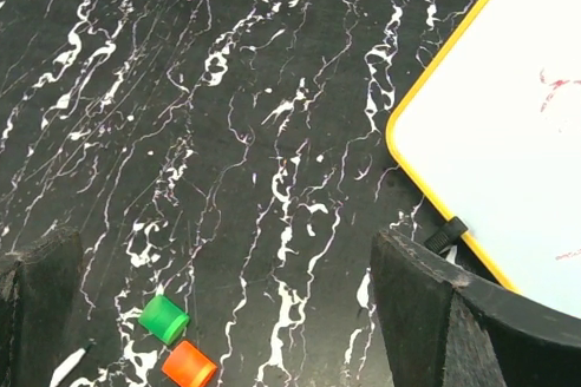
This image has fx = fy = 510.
> Would you agree or disagree that, from the camera's view, the green cap located at (163, 317) is not on the gripper's right?
Agree.
> If the gripper must move away from the green cap located at (163, 317), should it shift left or right in this view?
Right.
